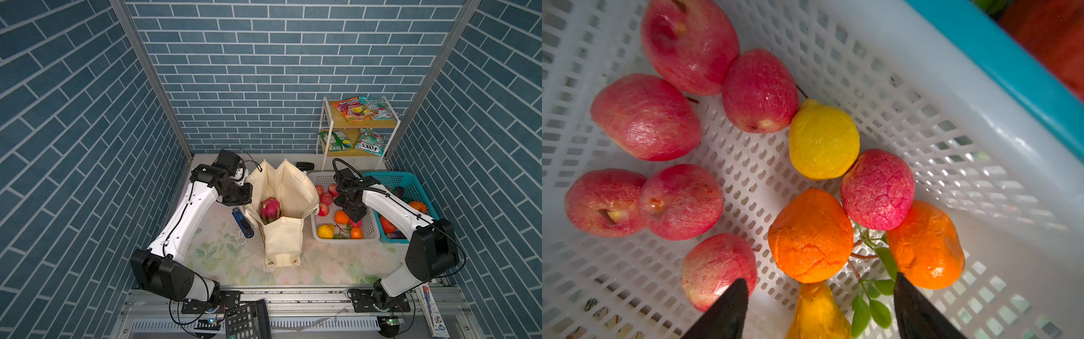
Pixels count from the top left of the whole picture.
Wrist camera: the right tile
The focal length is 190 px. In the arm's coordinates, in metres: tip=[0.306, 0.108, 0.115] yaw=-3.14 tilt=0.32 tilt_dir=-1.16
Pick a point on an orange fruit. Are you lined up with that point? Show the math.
Orange fruit: at (810, 234)
Spot straight below the gripper: (821, 250)
Error right in the image ~ -0.008 m
Error up in the image ~ 0.009 m
Image right, in the arm's axes = (cos(yaw), sin(yaw)) = (cos(-3.14), sin(-3.14)) = (-1.000, -0.002)
Image up, in the arm's axes = (-sin(yaw), cos(yaw)) = (0.002, -1.000)
Move = error right * image right + error up * image up = -0.008 * (-1.000, -0.002) + 0.009 * (0.002, -1.000) = (0.008, -0.009) m
Target = tip + move = (0.306, 0.108) + (0.008, -0.009) = (0.314, 0.099) m
Distance to move = sqrt(0.008**2 + (-0.009)**2) = 0.012 m
Lined up (within 0.02 m)? 0.012 < 0.02, so yes
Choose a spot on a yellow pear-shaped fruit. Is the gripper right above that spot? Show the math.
Yellow pear-shaped fruit: at (816, 314)
Spot straight below the gripper: (821, 250)
Error right in the image ~ -0.007 m
Error up in the image ~ -0.071 m
Image right, in the arm's axes = (cos(yaw), sin(yaw)) = (cos(-3.14), sin(-3.14)) = (-1.000, -0.002)
Image up, in the arm's axes = (-sin(yaw), cos(yaw)) = (0.002, -1.000)
Move = error right * image right + error up * image up = -0.007 * (-1.000, -0.002) + (-0.071) * (0.002, -1.000) = (0.007, 0.071) m
Target = tip + move = (0.306, 0.108) + (0.007, 0.071) = (0.313, 0.179) m
Distance to move = sqrt(0.007**2 + 0.071**2) = 0.071 m
Lined up (within 0.02 m)? 0.071 >= 0.02, so no
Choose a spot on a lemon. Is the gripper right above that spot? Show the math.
Lemon: at (823, 139)
Spot straight below the gripper: (821, 250)
Error right in the image ~ 0.000 m
Error up in the image ~ 0.067 m
Image right, in the arm's axes = (cos(yaw), sin(yaw)) = (cos(-3.14), sin(-3.14)) = (-1.000, -0.002)
Image up, in the arm's axes = (-sin(yaw), cos(yaw)) = (0.002, -1.000)
Move = error right * image right + error up * image up = 0.000 * (-1.000, -0.002) + 0.067 * (0.002, -1.000) = (0.000, -0.067) m
Target = tip + move = (0.306, 0.108) + (0.000, -0.067) = (0.306, 0.041) m
Distance to move = sqrt(0.000**2 + (-0.067)**2) = 0.067 m
Lined up (within 0.02 m)? 0.067 >= 0.02, so no
